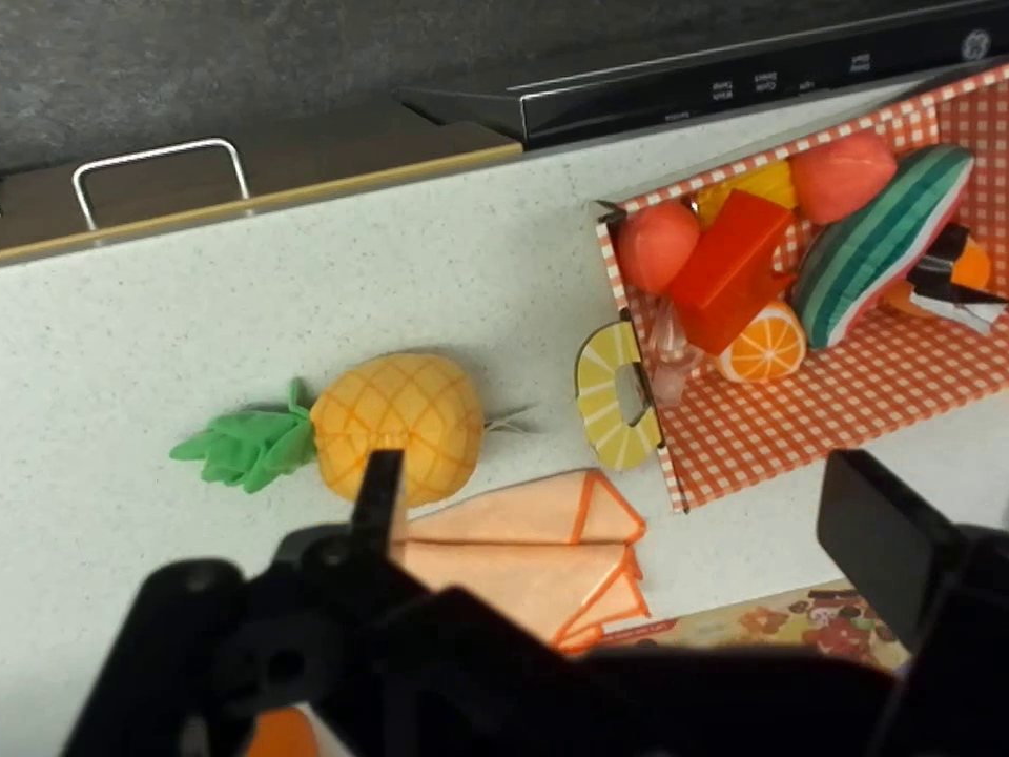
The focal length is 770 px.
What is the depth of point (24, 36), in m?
1.099
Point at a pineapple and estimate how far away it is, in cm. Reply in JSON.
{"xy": [400, 403], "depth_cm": 40.4}
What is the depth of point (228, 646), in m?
0.100
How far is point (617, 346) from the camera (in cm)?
37.2
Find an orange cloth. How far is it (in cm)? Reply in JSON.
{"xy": [527, 545], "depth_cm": 51.9}
